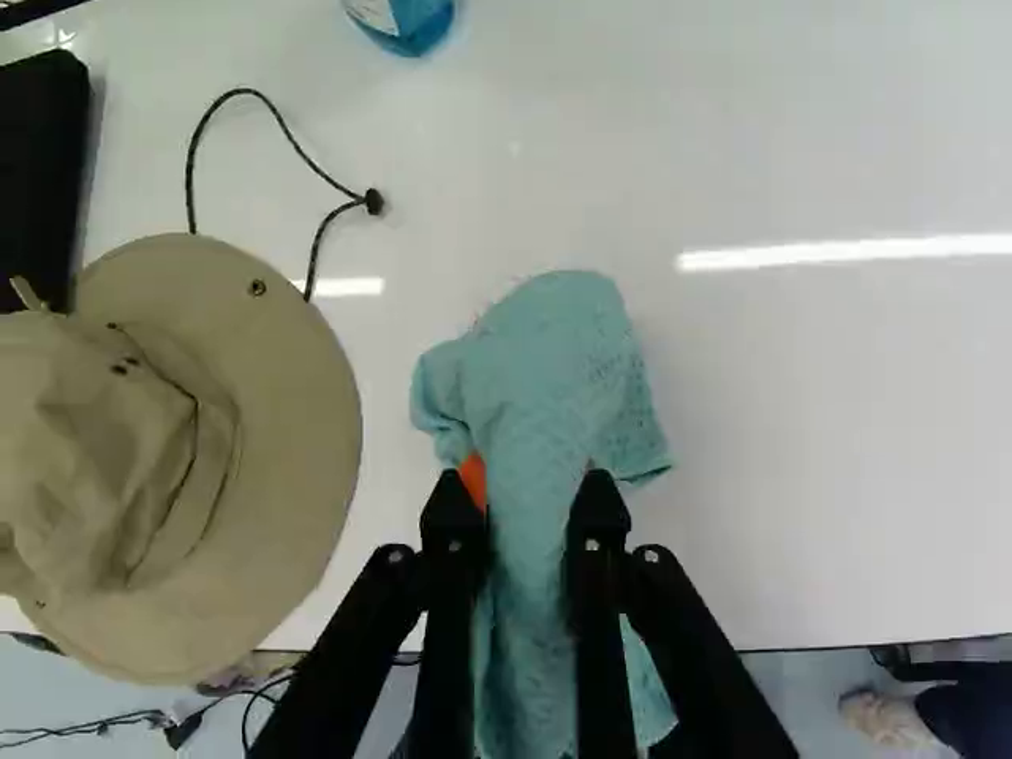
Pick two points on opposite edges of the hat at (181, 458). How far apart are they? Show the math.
Physical size: about 32.9 cm
Opposite edges: (181, 234), (181, 685)
Size in the image = 685 - 234 = 451 px
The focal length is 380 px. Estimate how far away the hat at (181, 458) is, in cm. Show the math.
Distance = focal length * physical size / size in the image = 380 * 32.9 / 451 = 27.7 cm
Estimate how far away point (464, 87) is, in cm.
29.2
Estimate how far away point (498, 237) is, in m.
0.28
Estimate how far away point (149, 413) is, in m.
0.22
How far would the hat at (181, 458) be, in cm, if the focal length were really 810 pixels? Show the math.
Distance = focal length * physical size / size in the image = 810 * 32.9 / 451 = 59.1 cm
